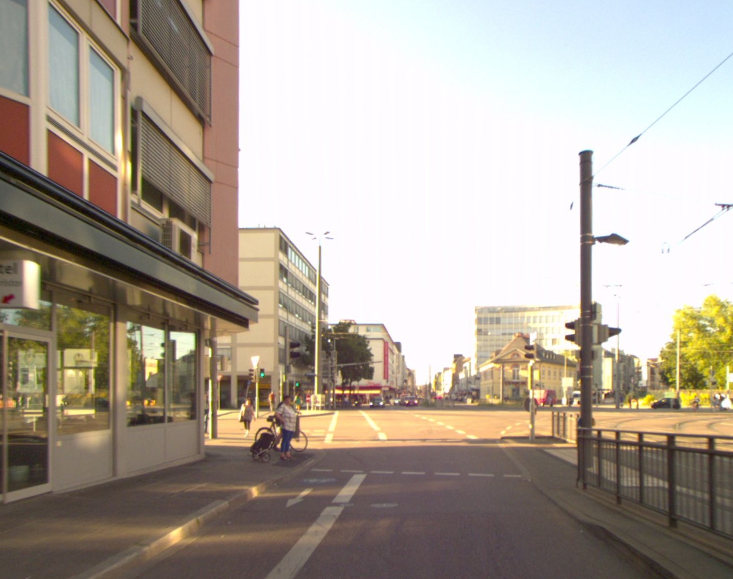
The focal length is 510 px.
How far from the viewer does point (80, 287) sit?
723cm

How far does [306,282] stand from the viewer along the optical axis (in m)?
69.8

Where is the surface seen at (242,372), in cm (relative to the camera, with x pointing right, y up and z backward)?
(-1316, -918, -5585)

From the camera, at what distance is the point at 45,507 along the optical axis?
704 cm

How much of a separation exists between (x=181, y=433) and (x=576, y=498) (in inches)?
325

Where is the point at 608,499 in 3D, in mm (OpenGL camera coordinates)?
(3241, -2766, -6110)

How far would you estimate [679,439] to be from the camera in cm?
1806

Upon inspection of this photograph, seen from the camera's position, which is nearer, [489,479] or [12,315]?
[12,315]

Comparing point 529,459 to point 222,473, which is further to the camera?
point 529,459

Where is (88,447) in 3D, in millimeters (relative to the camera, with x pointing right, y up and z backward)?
(-4372, -2533, -8177)

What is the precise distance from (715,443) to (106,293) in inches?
742

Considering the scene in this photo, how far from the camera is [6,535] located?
18.7 feet

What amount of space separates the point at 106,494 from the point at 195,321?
3579 mm

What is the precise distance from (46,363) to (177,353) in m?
4.60

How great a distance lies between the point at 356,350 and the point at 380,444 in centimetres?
4973

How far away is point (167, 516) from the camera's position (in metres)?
6.58

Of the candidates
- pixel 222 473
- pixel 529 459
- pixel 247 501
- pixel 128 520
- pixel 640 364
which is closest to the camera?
pixel 128 520

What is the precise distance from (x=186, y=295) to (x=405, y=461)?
6.66 m

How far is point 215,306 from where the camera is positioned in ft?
34.5

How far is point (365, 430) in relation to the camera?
22735 mm

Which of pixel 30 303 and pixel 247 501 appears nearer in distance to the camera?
pixel 30 303

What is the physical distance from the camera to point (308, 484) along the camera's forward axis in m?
9.59

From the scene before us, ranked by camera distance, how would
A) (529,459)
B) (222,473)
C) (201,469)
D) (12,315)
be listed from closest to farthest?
1. (12,315)
2. (222,473)
3. (201,469)
4. (529,459)
